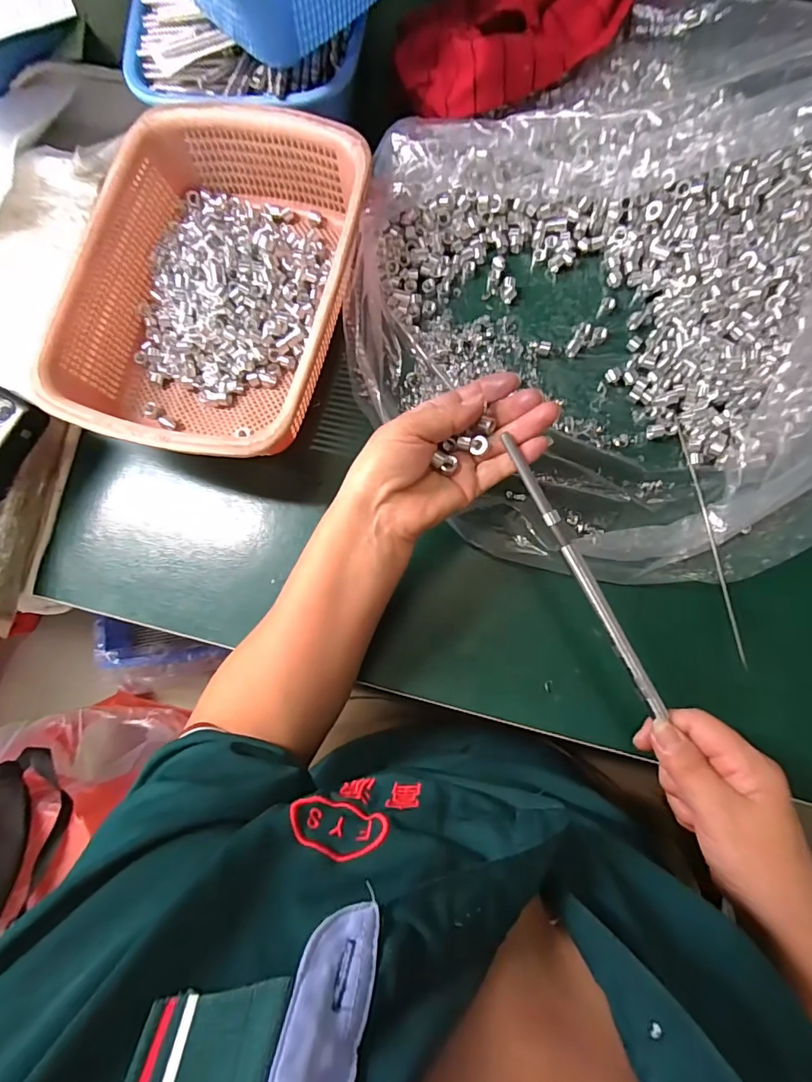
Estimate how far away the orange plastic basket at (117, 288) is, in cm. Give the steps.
Edge pixels: (264, 108), (151, 447)
True size ~ 29.9 cm
Size in pixels = sqrt((264 - 151)**2 + (447 - 108)**2) = 357 px
Focal length ~ 470 px
Depth = focal length * true size / size in pixels = 470 * 29.9 / 357 = 39.4 cm
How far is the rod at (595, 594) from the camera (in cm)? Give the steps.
Edge pixels: (502, 434), (664, 720)
True size ~ 22.0 cm
Size in pixels = sqrt((664 - 502)**2 + (720 - 434)**2) = 329 px
Depth = focal length * true size / size in pixels = 470 * 22.0 / 329 = 31.4 cm
